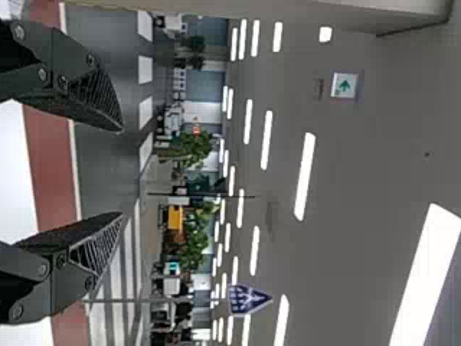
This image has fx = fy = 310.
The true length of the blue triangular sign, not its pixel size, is 1.5 feet.
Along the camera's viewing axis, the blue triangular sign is 11.1 feet out.
